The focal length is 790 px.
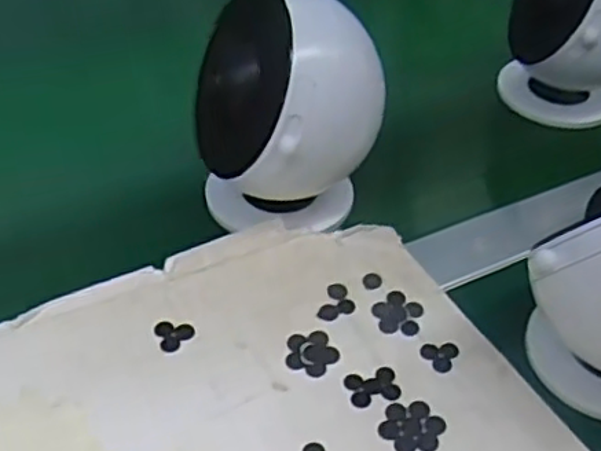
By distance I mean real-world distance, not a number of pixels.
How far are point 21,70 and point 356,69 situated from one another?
97.8cm

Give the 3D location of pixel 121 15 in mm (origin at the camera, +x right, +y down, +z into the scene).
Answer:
(-263, -306, 1253)

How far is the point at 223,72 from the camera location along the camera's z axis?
42.7 centimetres

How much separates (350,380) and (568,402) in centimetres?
10.7

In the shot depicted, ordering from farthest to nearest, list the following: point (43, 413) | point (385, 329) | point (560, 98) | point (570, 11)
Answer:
1. point (560, 98)
2. point (570, 11)
3. point (385, 329)
4. point (43, 413)

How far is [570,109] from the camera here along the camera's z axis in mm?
556

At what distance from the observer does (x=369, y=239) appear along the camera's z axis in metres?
0.43

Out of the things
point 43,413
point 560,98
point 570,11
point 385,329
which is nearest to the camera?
point 43,413

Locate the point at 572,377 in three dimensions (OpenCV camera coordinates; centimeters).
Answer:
(13.4, 7.5, 37.1)

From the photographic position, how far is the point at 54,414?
353mm

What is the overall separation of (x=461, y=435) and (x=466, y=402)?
0.063ft

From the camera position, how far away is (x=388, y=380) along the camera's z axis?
0.37 meters

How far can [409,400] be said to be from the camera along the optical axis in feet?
1.19

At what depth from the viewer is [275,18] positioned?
39.9 centimetres

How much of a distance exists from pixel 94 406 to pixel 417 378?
0.496 ft

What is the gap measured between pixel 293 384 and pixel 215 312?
2.24 inches

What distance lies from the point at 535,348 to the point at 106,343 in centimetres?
21.3

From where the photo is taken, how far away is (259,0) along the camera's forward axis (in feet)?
1.35

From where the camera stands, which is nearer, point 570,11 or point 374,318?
point 374,318

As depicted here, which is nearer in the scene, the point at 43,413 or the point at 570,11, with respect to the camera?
the point at 43,413

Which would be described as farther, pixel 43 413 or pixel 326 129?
pixel 326 129

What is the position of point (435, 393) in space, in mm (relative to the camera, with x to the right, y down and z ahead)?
(65, 81, 366)

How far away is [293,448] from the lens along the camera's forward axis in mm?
342
